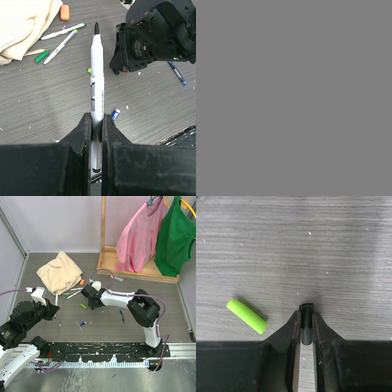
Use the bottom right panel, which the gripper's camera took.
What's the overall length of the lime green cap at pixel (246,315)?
around 0.043 m
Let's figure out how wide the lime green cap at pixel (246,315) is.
It's about 0.013 m across.
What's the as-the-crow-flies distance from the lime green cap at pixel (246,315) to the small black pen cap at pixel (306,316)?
The distance is about 0.057 m.
